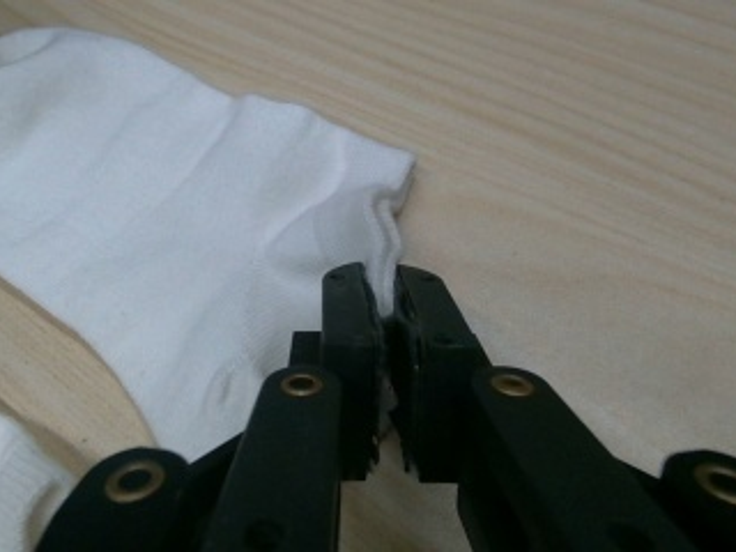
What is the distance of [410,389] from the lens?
77 mm

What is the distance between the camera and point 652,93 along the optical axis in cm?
15.2

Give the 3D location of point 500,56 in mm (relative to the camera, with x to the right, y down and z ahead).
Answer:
(42, -70, 161)

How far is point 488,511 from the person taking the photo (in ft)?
0.219

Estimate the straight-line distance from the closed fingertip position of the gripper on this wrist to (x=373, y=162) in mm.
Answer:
36

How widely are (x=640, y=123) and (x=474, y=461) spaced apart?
120mm

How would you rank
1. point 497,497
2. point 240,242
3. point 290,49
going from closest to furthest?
point 497,497 → point 240,242 → point 290,49

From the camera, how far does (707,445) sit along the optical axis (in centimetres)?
10.5

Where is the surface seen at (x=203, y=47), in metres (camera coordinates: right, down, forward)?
(-0.056, -0.078, 0.166)

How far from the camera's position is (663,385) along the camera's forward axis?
4.37 inches

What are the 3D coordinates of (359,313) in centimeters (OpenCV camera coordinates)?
(-0.1, 0.6, 8.4)

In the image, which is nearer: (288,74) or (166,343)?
(166,343)

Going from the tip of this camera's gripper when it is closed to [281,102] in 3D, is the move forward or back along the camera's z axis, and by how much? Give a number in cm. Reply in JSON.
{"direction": "forward", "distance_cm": 3.6}

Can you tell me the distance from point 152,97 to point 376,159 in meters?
0.074

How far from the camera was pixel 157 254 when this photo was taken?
10.9cm

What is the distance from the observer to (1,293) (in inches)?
4.75

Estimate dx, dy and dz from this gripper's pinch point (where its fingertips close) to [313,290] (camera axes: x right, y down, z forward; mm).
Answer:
(-12, -3, -13)

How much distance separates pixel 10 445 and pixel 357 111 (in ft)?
0.400

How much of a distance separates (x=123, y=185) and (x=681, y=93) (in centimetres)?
16.0

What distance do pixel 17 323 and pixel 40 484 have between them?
50mm

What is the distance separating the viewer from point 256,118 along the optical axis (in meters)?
0.135

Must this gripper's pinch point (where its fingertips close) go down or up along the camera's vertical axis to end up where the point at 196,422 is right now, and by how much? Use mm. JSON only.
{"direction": "down", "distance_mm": 19}

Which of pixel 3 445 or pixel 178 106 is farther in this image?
pixel 178 106

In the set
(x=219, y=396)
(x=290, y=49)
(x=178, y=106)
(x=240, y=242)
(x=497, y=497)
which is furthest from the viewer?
(x=290, y=49)

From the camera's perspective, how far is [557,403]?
0.067 m

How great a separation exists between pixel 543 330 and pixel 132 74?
14.0 centimetres
